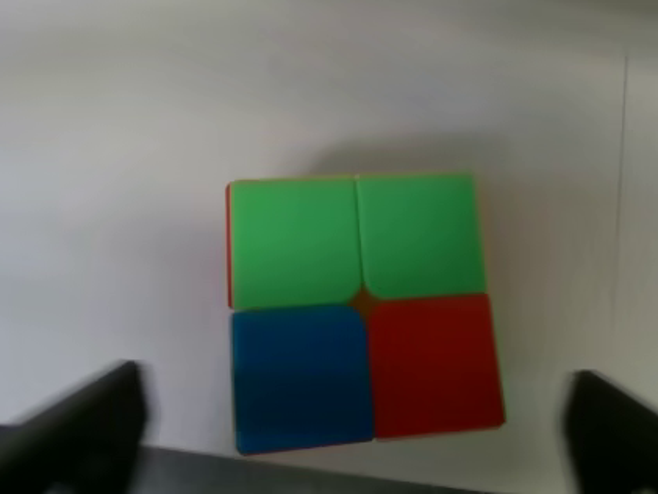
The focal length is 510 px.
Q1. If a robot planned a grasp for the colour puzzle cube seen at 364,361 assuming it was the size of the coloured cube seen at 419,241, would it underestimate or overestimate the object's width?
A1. Underestimate

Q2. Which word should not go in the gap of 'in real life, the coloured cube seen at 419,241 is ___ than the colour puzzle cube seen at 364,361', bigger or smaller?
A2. Bigger

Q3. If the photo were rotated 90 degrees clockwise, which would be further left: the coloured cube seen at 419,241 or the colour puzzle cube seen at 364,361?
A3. The colour puzzle cube

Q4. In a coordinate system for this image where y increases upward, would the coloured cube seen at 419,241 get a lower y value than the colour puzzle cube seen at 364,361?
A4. No

